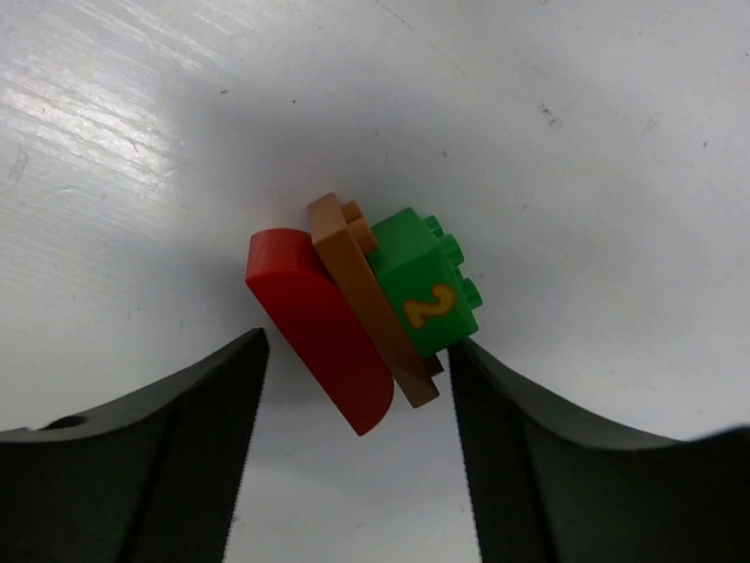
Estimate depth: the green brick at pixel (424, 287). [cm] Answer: Approximately 12.2 centimetres
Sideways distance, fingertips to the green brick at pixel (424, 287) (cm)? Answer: Right: 2.0 centimetres
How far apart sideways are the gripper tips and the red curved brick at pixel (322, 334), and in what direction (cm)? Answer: Left: 0.7 centimetres
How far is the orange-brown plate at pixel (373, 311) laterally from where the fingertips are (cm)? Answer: Right: 0.6 centimetres
